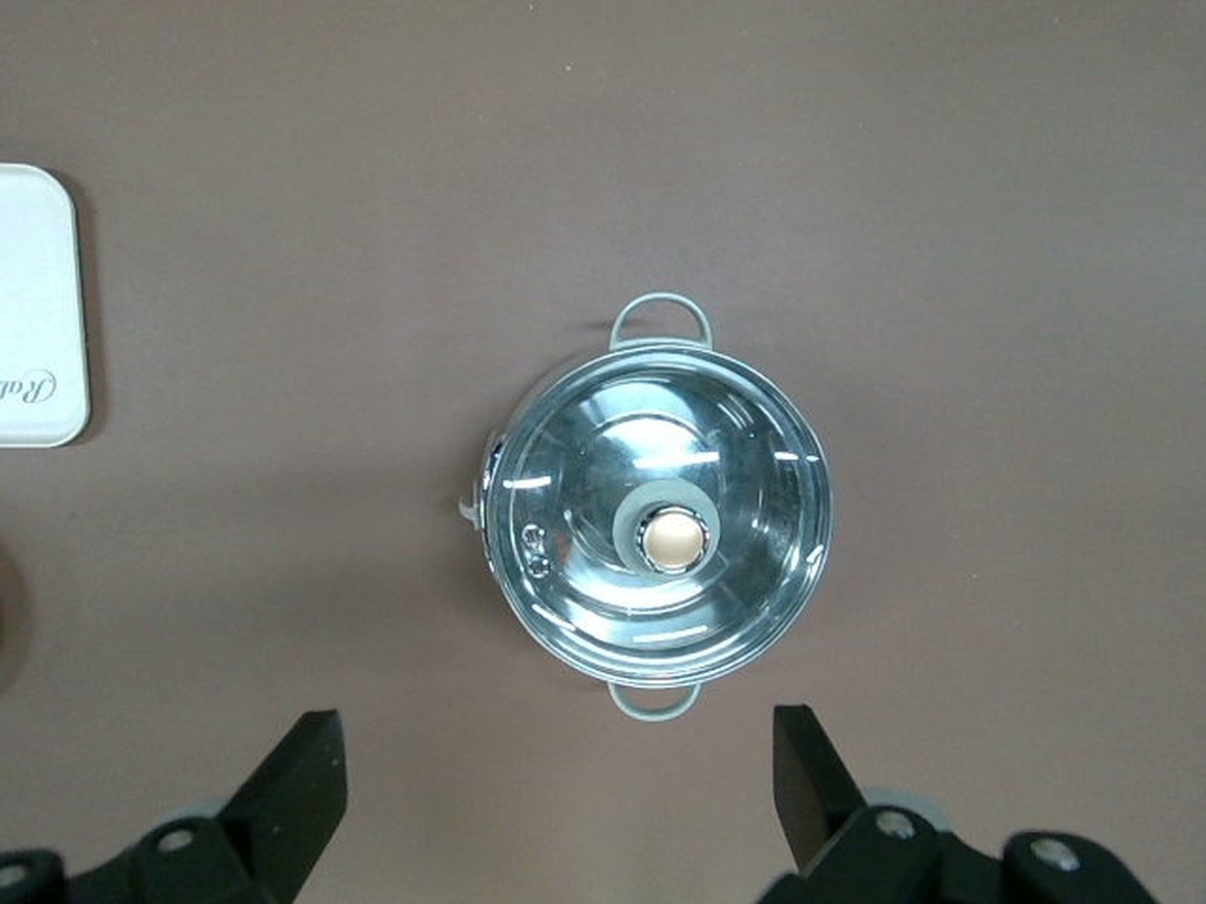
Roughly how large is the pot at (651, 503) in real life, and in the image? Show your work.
Actual size ≈ 24.1 cm
Edge pixels: (532, 635), (781, 392)
Apparent size = √((781 - 532)² + (635 - 392)²) = 348 px
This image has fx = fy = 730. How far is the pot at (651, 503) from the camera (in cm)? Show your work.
Distance = focal length · actual size / apparent size = 730 · 24.1 / 348 = 50.6 cm
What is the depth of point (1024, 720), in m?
0.683
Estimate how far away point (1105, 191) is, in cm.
62.6
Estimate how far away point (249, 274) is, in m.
0.587
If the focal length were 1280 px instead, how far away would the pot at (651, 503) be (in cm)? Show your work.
Distance = focal length · actual size / apparent size = 1280 · 24.1 / 348 = 88.6 cm
